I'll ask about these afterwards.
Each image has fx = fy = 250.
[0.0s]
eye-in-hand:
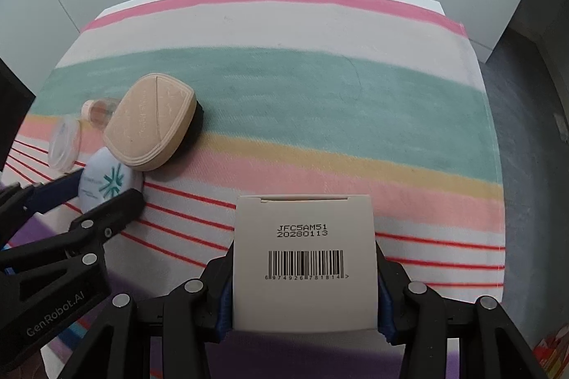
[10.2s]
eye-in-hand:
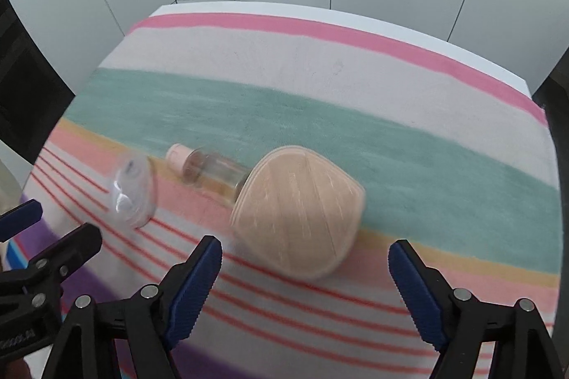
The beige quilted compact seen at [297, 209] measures 63mm across.
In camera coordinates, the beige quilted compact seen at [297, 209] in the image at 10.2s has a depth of 124mm.
